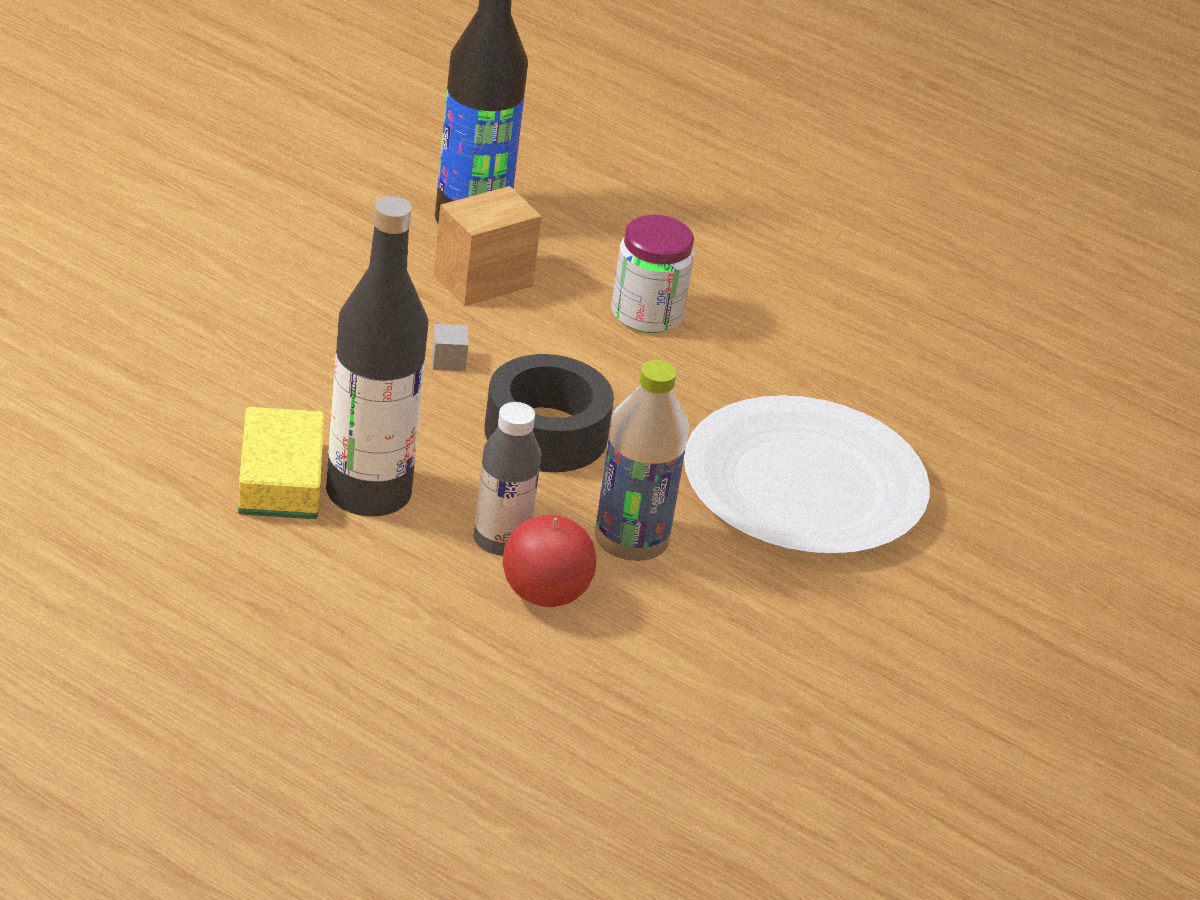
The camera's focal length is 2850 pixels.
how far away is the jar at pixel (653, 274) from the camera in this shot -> about 8.9 feet
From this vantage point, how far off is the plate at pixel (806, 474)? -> about 8.6 feet
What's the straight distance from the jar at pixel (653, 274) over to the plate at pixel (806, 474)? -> about 0.8 feet
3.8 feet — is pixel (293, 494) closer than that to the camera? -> no
